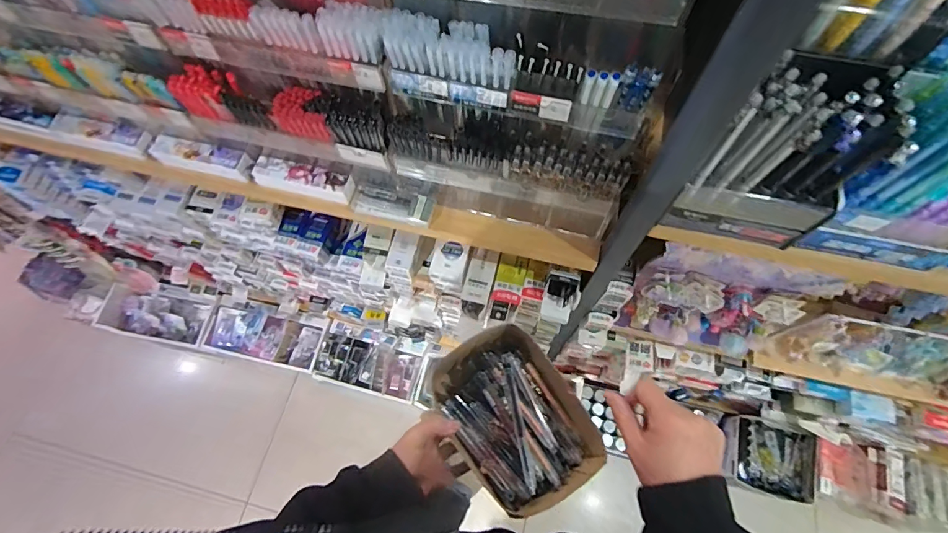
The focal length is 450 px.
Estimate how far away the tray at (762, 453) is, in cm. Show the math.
Edge pixels: (719, 425), (816, 456)
Actual size ~ 27.0 cm
Size in the image = sqrt((816 - 719)**2 + (456 - 425)**2) = 102 px
Distance from the camera = focal length * actual size / size in the image = 450 * 27.0 / 102 = 119.1 cm
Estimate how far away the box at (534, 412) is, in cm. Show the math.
Edge pixels: (457, 346), (561, 502)
Actual size ~ 21.9 cm
Size in the image = sqrt((561 - 457)**2 + (502 - 346)**2) = 187 px
Distance from the camera = focal length * actual size / size in the image = 450 * 21.9 / 187 = 52.7 cm
